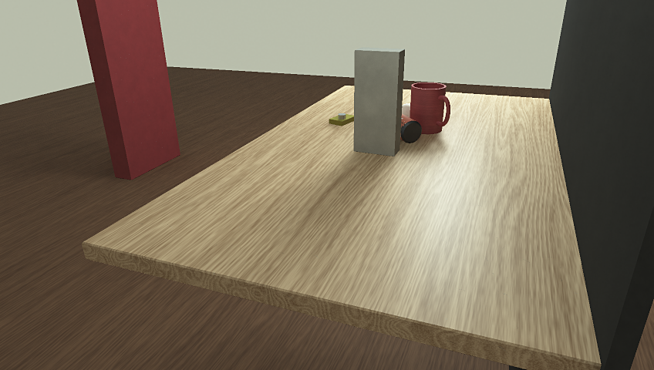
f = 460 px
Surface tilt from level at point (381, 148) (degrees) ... 90
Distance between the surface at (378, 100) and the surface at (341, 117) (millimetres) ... 263
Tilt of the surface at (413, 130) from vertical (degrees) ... 0
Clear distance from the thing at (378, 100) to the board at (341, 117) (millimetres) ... 159
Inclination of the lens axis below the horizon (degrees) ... 24
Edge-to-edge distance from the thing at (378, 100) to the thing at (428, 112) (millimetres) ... 133
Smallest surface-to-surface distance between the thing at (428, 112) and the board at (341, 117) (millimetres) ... 151
